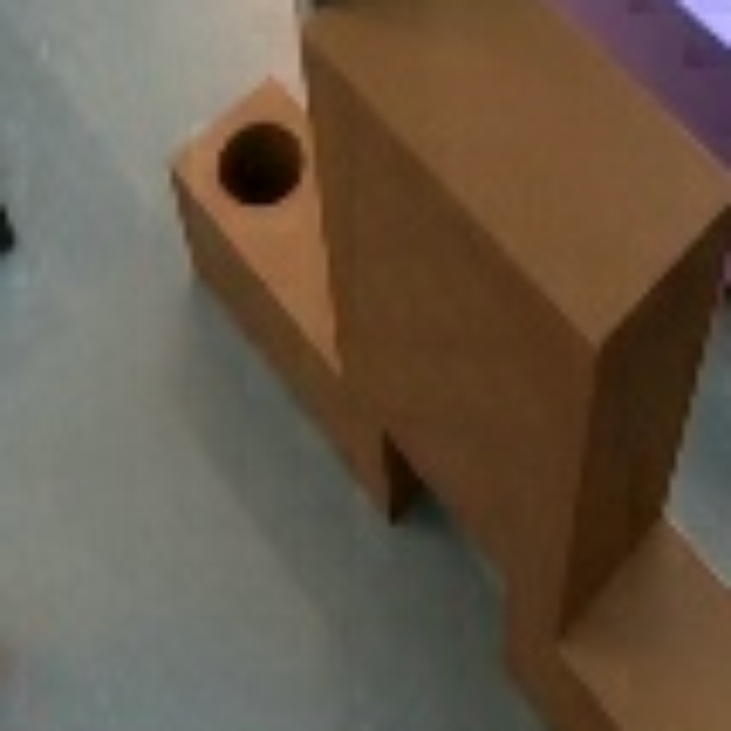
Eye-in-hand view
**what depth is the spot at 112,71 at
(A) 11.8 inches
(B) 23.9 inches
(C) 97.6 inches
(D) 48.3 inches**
A

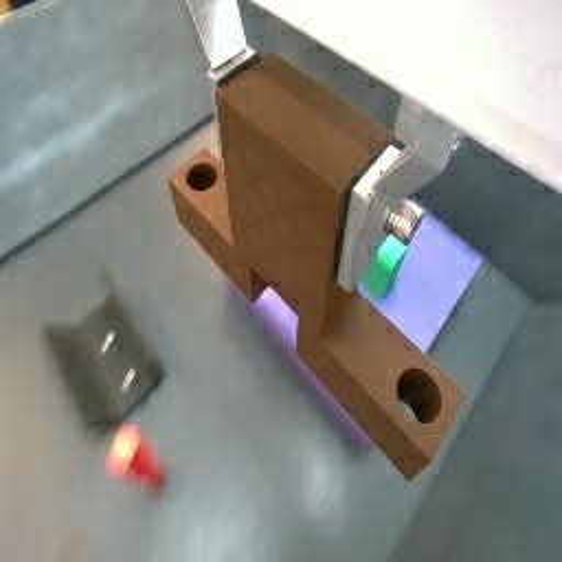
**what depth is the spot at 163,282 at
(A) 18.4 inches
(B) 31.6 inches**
A

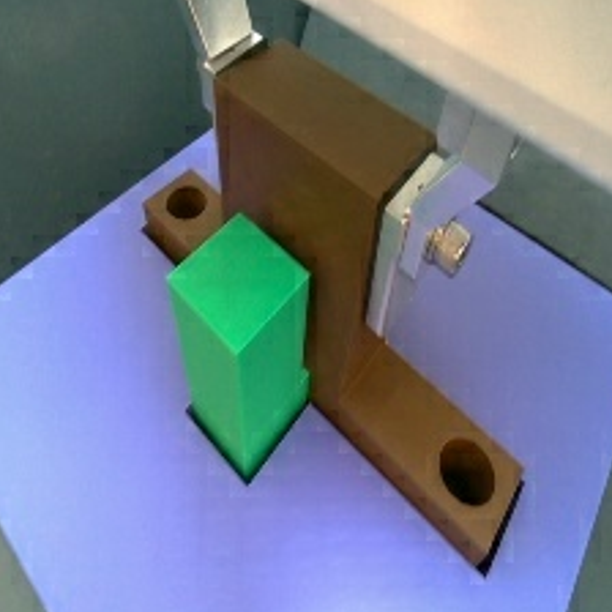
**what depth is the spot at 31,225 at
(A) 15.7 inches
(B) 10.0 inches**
B

